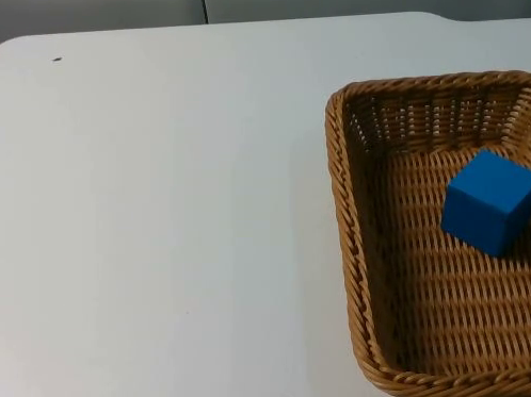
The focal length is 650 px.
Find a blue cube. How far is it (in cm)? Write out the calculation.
Location: (493, 193)
Edge pixels: (468, 242), (509, 161)
Span in the image = sqrt((509 - 468)**2 + (242 - 161)**2) = 91 px
Actual span ~ 6.8 cm
Depth = focal length * actual span / span in the image = 650 * 6.8 / 91 = 48.6 cm
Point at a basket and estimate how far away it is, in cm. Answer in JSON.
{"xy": [454, 326], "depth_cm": 46.8}
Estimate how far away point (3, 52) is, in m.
0.734
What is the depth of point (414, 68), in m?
0.691
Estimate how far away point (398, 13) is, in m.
0.765
